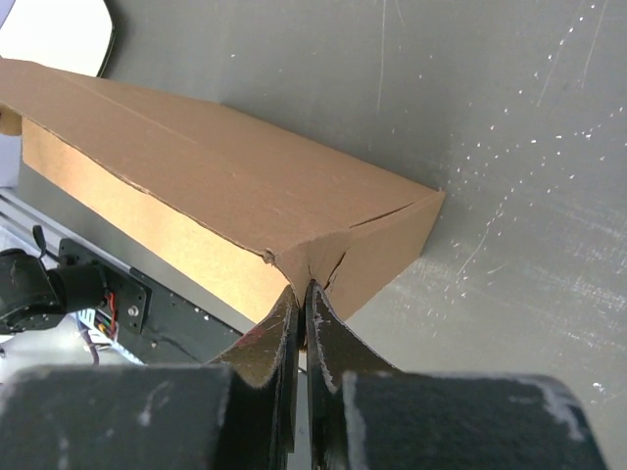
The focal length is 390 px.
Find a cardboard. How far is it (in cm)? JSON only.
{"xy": [256, 210], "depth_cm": 14.8}
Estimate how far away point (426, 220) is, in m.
0.282
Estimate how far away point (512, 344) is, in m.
0.302
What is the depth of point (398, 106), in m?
0.325
